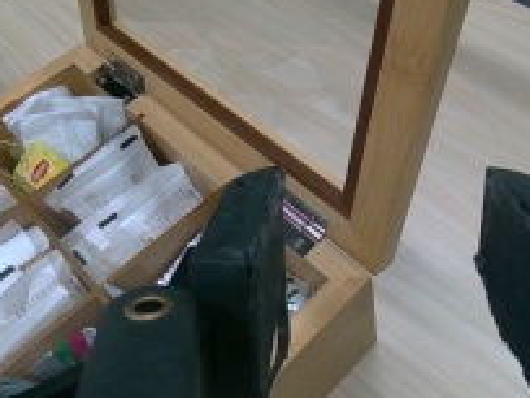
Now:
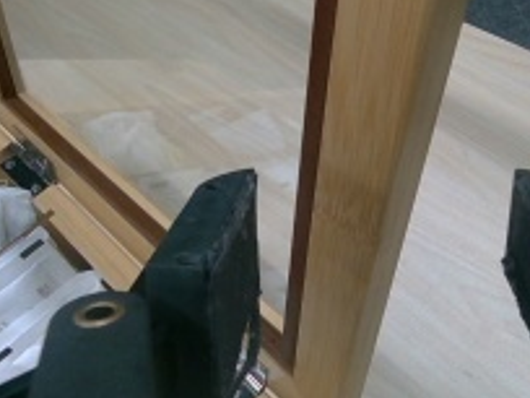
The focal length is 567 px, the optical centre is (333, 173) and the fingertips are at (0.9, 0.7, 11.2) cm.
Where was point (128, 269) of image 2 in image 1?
[209, 155]
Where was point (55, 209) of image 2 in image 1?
[146, 112]
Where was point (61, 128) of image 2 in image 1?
[151, 48]
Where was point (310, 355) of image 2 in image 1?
[365, 197]
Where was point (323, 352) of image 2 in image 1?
[377, 189]
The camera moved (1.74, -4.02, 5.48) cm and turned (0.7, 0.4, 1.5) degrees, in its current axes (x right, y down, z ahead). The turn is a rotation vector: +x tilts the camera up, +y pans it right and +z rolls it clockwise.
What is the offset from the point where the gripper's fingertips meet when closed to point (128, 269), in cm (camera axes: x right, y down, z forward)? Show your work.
Same point in image 1: (209, 155)
Lens distortion: small
Corrected for the turn = (209, 155) rotated by (-0.7, -0.4, -1.5) degrees = (205, 165)
Parallax in y = 165 - 269 = -104 px
Pixels from centre = 165 - 173 = -8 px
Depth = (focal length × move down - pixels from centre × move ahead) / parallax = (567 × (-4.02) - (-8) × 5.48) / (-104) = (-2279.34 - (-43.84)) / (-104) = -2235.5 / (-104) = 21.5 cm
Right of the camera = (x - centre x) × depth / focal length = (128 - 333) × 21.5 / 567 = -7.8 cm
Down from the camera = (y - centre y) × depth / focal length = (269 - 173) × 21.5 / 567 = 3.6 cm
Offset = (right, down, depth) - fingertips = (-7.8, 3.6, 21.5) - (0.9, 0.7, 11.2) = (-8.7, 2.9, 10.3) cm
Between the fingers? no
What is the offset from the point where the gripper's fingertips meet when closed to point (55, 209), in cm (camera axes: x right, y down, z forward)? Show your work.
Same point in image 1: (146, 112)
Lens distortion: small
Corrected for the turn = (146, 112) rotated by (-0.7, -0.4, -1.5) degrees = (140, 124)
Parallax in x = 140 - 55 = 85 px
Pixels from centre = 140 - 333 = -193 px
Depth = (focal length × move right - pixels from centre × move ahead) / parallax = (567 × 1.74 - (-193) × 5.48) / 85 = (986.58 - (-1057.64)) / 85 = 2044.22 / 85 = 24.0 cm
Right of the camera = (x - centre x) × depth / focal length = (55 - 333) × 24.0 / 567 = -11.8 cm
Down from the camera = (y - centre y) × depth / focal length = (209 - 173) × 24.0 / 567 = 1.5 cm
Offset = (right, down, depth) - fingertips = (-11.8, 1.5, 24.0) - (0.9, 0.7, 11.2) = (-12.7, 0.8, 12.8) cm
Between the fingers? no
